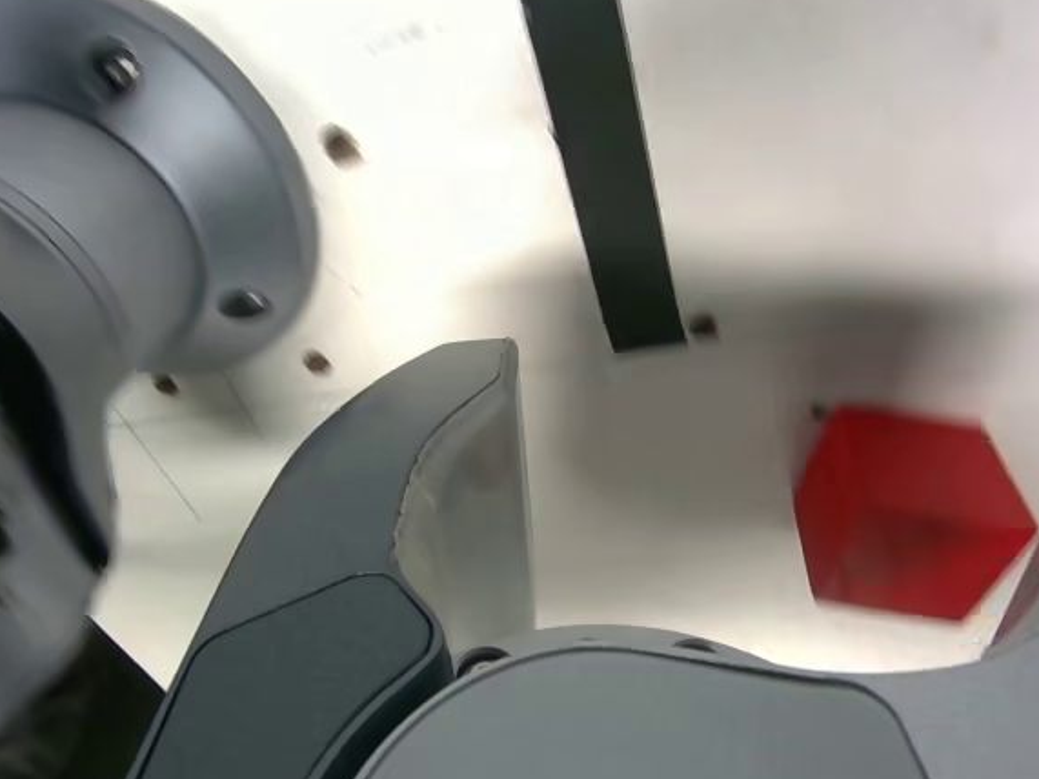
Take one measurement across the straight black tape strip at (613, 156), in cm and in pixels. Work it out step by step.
Actual size ≈ 1.9 cm
Edges: (564, 167), (647, 150)
Apparent size = sqrt((647 - 564)^2 + (167 - 150)^2) = 85 px
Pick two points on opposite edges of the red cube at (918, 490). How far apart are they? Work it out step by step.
Actual size ≈ 5.3 cm
Edges: (896, 612), (932, 417)
Apparent size = sqrt((932 - 896)^2 + (612 - 417)^2) = 198 px
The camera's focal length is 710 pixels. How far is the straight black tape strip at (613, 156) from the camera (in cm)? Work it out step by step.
Distance = focal length * actual size / apparent size = 710 * 1.9 / 85 = 15.9 cm
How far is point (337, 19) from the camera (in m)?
0.156
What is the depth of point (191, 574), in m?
0.307
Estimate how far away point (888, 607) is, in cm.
18.7
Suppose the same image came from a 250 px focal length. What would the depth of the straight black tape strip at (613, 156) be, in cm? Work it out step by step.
Distance = focal length * actual size / apparent size = 250 * 1.9 / 85 = 5.6 cm
